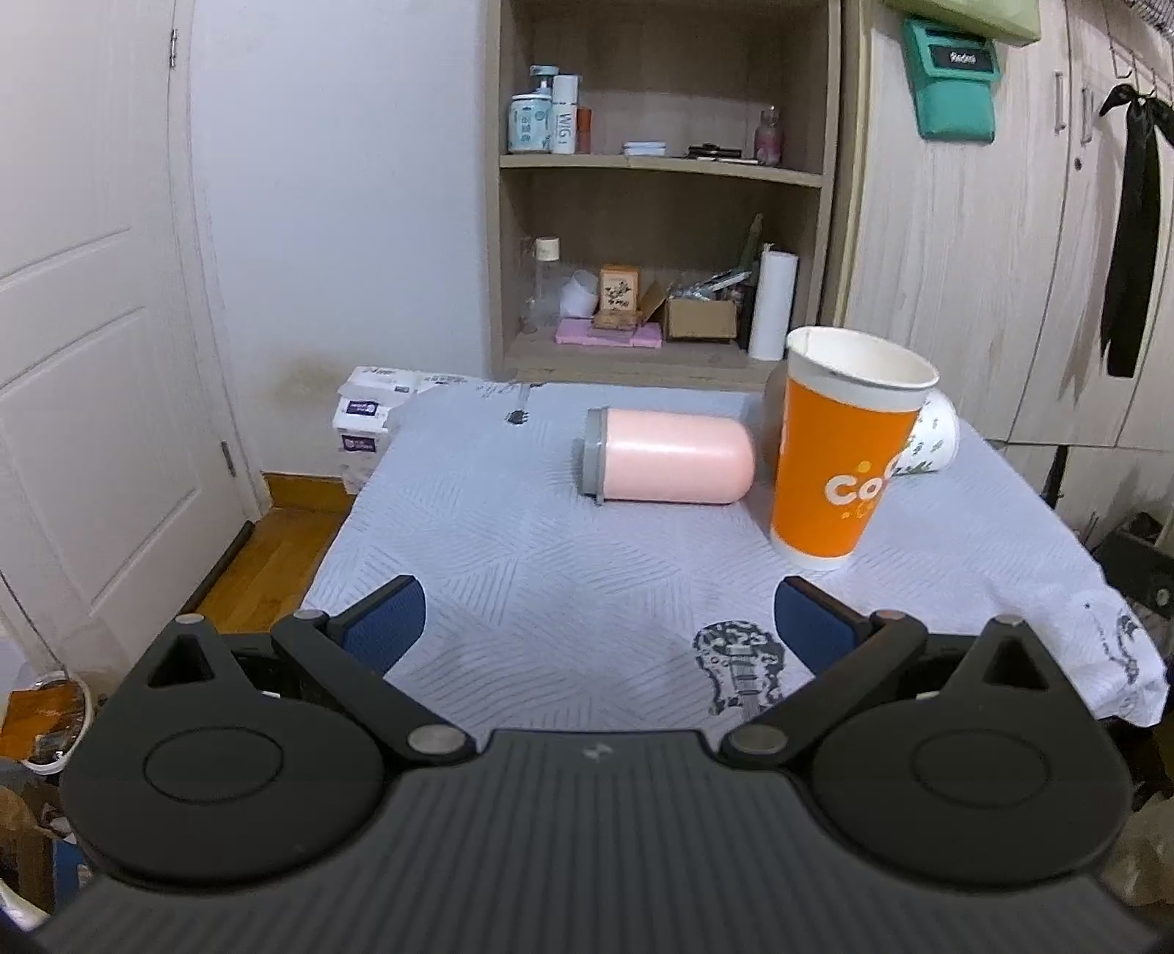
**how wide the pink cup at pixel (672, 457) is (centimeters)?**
Best guess: 6.2 centimeters.

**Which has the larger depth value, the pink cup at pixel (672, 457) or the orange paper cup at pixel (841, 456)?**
Probably the pink cup.

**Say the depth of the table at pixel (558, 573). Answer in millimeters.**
It's roughly 318 millimeters from the lens.

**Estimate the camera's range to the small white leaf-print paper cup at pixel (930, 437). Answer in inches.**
Close to 15.5 inches.

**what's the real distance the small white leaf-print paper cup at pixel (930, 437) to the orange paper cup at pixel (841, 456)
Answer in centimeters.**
Close to 18.9 centimeters.

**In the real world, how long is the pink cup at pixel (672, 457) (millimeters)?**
121 millimeters end to end.

